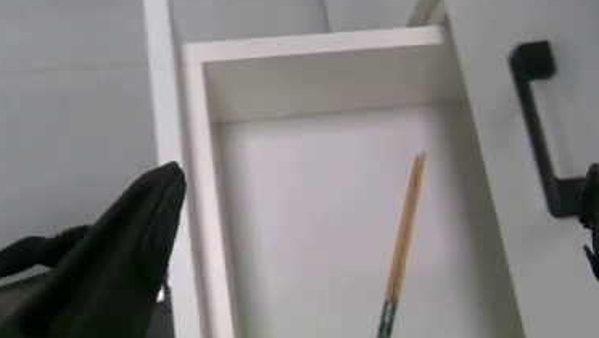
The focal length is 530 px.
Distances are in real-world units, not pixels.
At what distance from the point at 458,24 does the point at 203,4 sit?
0.702 m

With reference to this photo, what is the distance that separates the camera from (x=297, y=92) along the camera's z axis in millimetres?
527

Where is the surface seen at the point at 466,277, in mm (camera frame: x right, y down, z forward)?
(175, 115, 535)

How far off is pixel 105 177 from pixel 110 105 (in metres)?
0.131

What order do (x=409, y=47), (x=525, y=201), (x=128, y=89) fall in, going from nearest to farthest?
1. (x=525, y=201)
2. (x=409, y=47)
3. (x=128, y=89)

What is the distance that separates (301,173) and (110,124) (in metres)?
0.506

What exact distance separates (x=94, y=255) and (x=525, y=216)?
310 millimetres

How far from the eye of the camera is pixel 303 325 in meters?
0.520

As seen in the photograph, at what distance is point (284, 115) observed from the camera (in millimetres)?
570

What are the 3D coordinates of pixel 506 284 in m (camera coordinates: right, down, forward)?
(0.218, 0.122, 0.531)

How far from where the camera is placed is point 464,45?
1.326ft

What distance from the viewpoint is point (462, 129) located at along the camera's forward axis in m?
0.579

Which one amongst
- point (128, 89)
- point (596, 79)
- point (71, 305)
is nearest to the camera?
point (71, 305)

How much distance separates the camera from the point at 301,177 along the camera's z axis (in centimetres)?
56.5

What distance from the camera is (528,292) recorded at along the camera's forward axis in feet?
1.124

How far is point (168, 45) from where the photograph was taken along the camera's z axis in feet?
1.358

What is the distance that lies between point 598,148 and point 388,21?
371 millimetres

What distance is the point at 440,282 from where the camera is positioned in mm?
534

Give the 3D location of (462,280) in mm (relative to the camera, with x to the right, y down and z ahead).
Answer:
(172, 118, 534)

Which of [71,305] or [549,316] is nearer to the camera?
[71,305]

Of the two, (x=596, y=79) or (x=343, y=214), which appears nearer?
(x=596, y=79)

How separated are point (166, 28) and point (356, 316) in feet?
1.054

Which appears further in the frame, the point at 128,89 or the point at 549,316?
the point at 128,89
